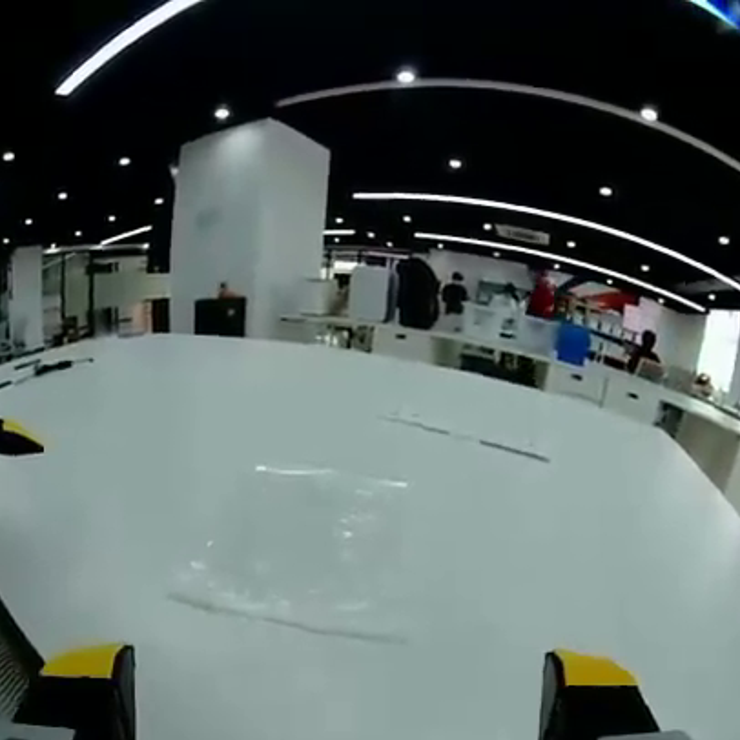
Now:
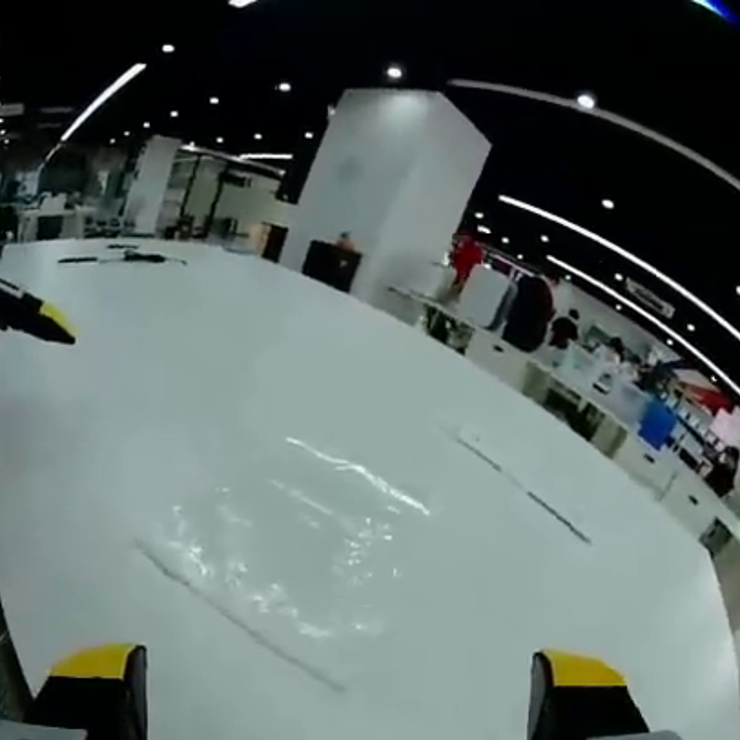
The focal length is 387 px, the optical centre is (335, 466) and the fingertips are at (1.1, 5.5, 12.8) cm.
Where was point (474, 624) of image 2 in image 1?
[482, 555]
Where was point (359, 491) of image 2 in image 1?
[337, 488]
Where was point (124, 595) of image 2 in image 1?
[178, 639]
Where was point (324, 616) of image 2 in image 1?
[353, 592]
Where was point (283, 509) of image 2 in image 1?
[279, 523]
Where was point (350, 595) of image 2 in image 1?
[367, 569]
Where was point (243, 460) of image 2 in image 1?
[226, 499]
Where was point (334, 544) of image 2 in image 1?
[335, 535]
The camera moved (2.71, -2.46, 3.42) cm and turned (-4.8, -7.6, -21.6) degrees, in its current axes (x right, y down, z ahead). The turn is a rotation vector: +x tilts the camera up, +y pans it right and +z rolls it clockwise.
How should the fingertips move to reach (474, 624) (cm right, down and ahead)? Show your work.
Same point in image 1: (482, 555)
Lens distortion: too large to triangulate
Depth ≈ 27.8 cm
Right of the camera ≈ 11.2 cm
Down from the camera ≈ 12.7 cm
From the fingertips = (right, down, depth) − fingertips = (11.2, 12.7, 27.8) − (1.1, 5.5, 12.8) = (10.1, 7.2, 15.0) cm
Between the fingers? no
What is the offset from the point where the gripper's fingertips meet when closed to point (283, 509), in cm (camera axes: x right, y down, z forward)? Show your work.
Same point in image 1: (279, 523)
Lens distortion: small
Without the rotation = (279, 523) rotated by (4.8, 7.6, 21.6) degrees = (319, 476)
Shift in x = 319 − 283 = 36 px
Pixels from centre = 319 − 335 = -16 px
Depth = (focal length × move right − pixels from centre × move ahead) ÷ shift = (387 × 2.71 − (-16) × 3.42) ÷ 36 = (1048.77 − (-54.72)) ÷ 36 = 1103.49 ÷ 36 = 30.7 cm
Right of the camera = (x − centre x) × depth ÷ focal length = (283 − 335) × 30.7 ÷ 387 = -4.1 cm
Down from the camera = (y − centre y) × depth ÷ focal length = (509 − 466) × 30.7 ÷ 387 = 3.4 cm
From the fingertips = (right, down, depth) − fingertips = (-4.1, 3.4, 30.7) − (1.1, 5.5, 12.8) = (-5.2, -2.1, 17.9) cm
Between the fingers? no
